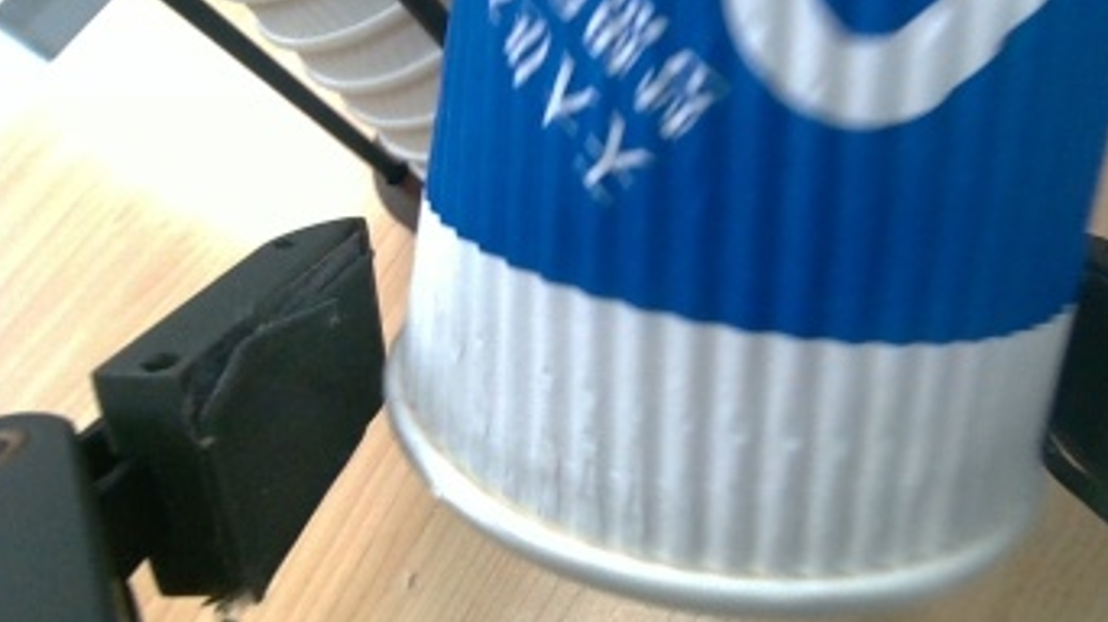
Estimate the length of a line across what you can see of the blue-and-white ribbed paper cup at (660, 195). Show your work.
Actual size ≈ 6.3 cm
Endpoints: (432, 158), (1081, 266)
Apparent size = √((1081 - 432)² + (266 - 158)²) = 658 px
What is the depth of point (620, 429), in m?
0.06
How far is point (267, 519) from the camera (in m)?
0.07
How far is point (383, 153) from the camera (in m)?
0.21
